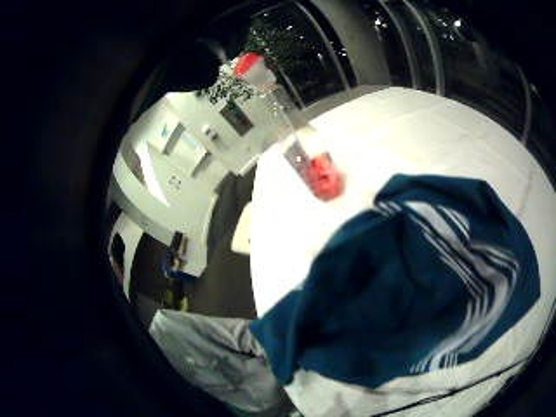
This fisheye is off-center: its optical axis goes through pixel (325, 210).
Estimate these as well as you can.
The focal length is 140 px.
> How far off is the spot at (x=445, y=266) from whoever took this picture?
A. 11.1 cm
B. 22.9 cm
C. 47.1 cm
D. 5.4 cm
A
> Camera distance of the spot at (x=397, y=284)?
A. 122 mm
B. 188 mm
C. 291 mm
A
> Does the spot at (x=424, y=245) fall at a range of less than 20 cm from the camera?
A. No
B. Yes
B
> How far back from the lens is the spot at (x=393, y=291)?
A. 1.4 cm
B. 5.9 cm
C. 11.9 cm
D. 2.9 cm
C
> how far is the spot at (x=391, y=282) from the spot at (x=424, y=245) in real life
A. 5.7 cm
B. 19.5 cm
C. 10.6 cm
A
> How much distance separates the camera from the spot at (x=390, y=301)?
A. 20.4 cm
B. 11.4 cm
B
